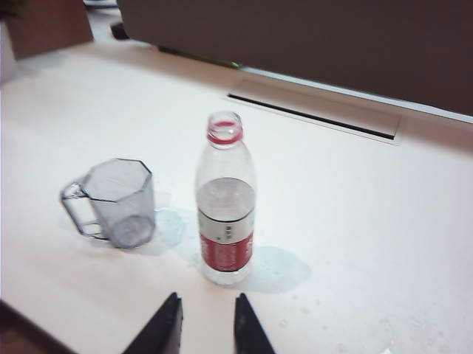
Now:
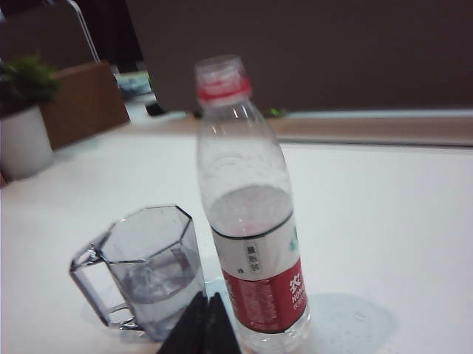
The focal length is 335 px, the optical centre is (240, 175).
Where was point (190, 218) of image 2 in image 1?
[150, 173]
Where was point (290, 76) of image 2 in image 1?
[252, 37]
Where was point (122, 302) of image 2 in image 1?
[93, 219]
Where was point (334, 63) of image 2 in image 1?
[290, 35]
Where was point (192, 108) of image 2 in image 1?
[158, 41]
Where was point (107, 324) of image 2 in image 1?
[81, 233]
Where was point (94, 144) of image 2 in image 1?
[57, 60]
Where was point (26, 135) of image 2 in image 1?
out of view
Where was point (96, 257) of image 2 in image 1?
[81, 193]
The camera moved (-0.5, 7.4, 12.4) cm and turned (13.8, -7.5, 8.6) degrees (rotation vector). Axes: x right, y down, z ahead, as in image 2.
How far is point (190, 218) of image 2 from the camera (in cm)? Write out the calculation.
In image 1: (150, 173)
Lens distortion: small
With the camera's turn undone = (150, 173) rotated by (-13.8, 7.5, -8.6) degrees = (200, 264)
Disparity in y = 264 − 218 = 46 px
Pixels from centre = 264 − 175 = 89 px
Depth = (focal length × move down − pixels from centre × move ahead) ÷ disparity = (335 × 7.4 − 89 × 12.4) ÷ 46 = (2479 − 1103.6) ÷ 46 = 1375.4 ÷ 46 = 29.9 cm
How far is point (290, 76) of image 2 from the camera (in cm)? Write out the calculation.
In image 1: (252, 37)
Lens distortion: small
With the camera's turn undone = (252, 37) rotated by (-13.8, 7.5, -8.6) degrees = (280, 120)
Disparity in y = 120 − 76 = 44 px
Pixels from centre = 120 − 175 = -55 px
Depth = (focal length × move down − pixels from centre × move ahead) ÷ disparity = (335 × 7.4 − (-55) × 12.4) ÷ 44 = (2479 − (-682)) ÷ 44 = 3161 ÷ 44 = 71.8 cm
